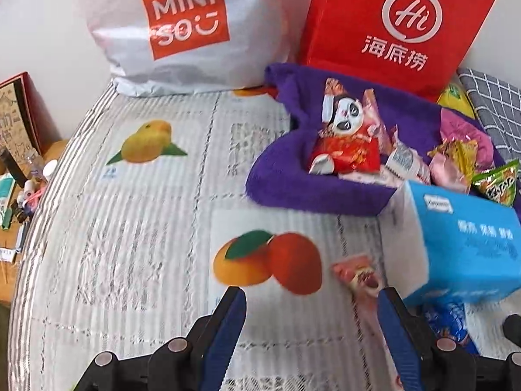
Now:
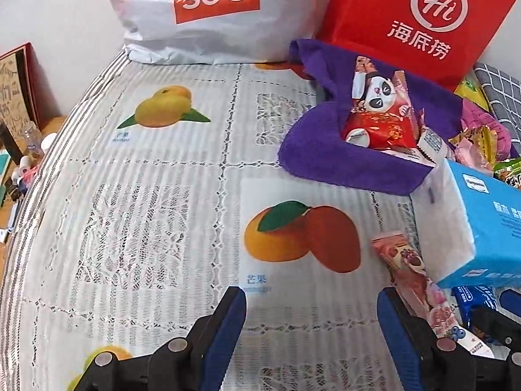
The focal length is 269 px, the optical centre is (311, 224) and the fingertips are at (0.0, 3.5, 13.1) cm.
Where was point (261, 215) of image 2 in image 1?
[229, 244]
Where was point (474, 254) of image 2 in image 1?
[431, 276]
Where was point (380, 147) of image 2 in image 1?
[344, 171]
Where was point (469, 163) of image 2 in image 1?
[443, 178]
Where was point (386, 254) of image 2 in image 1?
[345, 277]
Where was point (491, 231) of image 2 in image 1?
[453, 252]
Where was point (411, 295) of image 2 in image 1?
[371, 317]
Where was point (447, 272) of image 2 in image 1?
[407, 293]
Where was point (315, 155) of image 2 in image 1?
[280, 184]
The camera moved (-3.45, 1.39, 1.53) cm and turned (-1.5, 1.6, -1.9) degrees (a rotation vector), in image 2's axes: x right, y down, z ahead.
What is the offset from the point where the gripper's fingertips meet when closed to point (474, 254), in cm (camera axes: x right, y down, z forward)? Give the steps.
In image 1: (431, 276)
Lens distortion: too large to triangulate
Depth by eye: about 15.1 cm
Right of the camera: about 10.7 cm
Down from the camera: about 2.0 cm
From the fingertips = (right, down, depth) - fingertips = (10.7, 2.0, 15.1) - (0.0, 3.5, 13.1) = (10.7, -1.5, 2.0) cm
If I closed now, would that point be between the fingertips? no
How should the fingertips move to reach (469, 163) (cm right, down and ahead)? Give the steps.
In image 1: (443, 178)
Lens distortion: too large to triangulate
Depth by eye: about 25.0 cm
Right of the camera: about 17.2 cm
Down from the camera: about -6.6 cm
From the fingertips = (right, down, depth) - fingertips = (17.2, -6.6, 25.0) - (0.0, 3.5, 13.1) = (17.2, -10.1, 11.9) cm
If I closed now, would that point be between the fingertips? no
